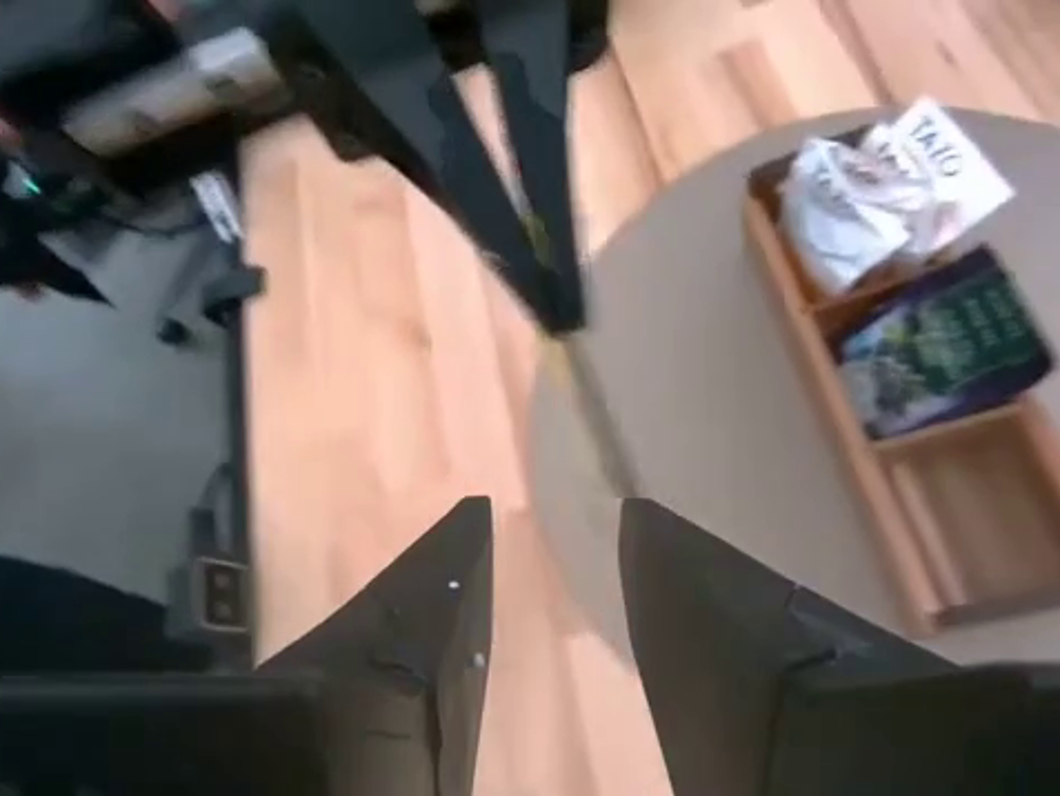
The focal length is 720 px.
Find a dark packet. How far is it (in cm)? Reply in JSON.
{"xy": [945, 334], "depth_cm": 32.6}
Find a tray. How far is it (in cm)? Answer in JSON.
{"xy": [1001, 516], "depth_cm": 33.6}
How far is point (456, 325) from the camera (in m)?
0.501
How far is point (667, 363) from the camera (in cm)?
43.4
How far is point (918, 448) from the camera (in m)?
0.336
